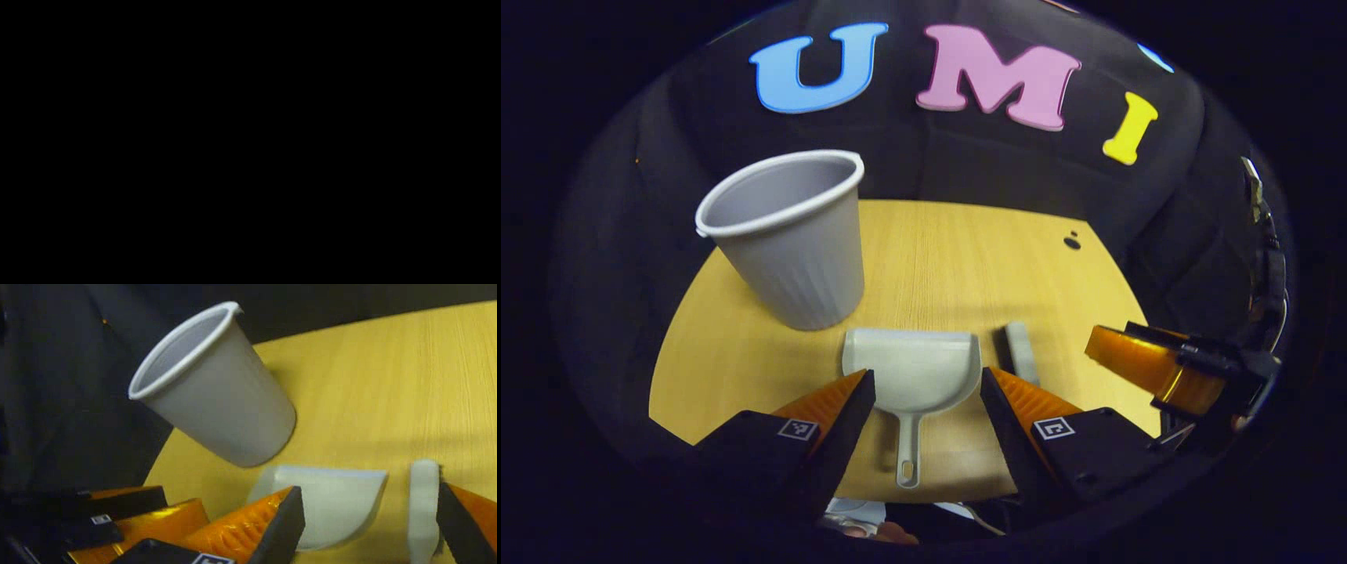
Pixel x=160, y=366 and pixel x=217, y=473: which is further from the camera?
pixel x=217, y=473
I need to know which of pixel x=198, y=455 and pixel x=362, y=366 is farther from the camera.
pixel x=198, y=455
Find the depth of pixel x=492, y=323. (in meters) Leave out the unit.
0.363
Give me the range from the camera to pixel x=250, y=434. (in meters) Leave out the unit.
0.448
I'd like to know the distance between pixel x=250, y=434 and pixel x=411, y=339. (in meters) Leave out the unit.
0.386
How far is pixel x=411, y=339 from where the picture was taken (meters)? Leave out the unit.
0.473
